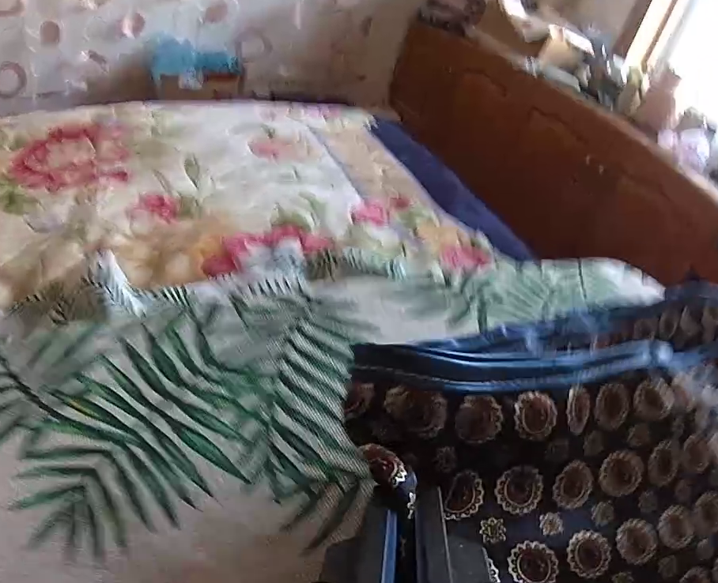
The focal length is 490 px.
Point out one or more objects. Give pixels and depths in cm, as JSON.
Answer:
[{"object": "palm-leaf cloth", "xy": [62, 484], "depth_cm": 12.8}, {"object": "dark navy garment", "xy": [617, 484], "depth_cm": 12.6}]

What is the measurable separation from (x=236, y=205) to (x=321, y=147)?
0.342 meters

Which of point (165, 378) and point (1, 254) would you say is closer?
point (165, 378)

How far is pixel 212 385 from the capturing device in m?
0.173

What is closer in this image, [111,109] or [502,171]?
[111,109]

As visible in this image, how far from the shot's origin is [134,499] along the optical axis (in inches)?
5.19

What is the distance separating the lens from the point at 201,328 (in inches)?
7.61

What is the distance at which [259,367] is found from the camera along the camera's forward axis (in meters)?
0.185

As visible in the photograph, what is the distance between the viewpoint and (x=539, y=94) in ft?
4.438

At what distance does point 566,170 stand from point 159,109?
1.093 metres

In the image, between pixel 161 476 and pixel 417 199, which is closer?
pixel 161 476

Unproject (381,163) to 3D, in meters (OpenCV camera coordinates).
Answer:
(0.044, -0.282, 1.046)

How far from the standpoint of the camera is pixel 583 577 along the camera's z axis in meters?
0.112

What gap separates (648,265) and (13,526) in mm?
1329

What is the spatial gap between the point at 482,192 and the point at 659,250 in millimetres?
662

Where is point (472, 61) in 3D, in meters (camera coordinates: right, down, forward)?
(0.371, -0.832, 1.566)

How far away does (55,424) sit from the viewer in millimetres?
144

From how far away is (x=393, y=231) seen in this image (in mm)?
817
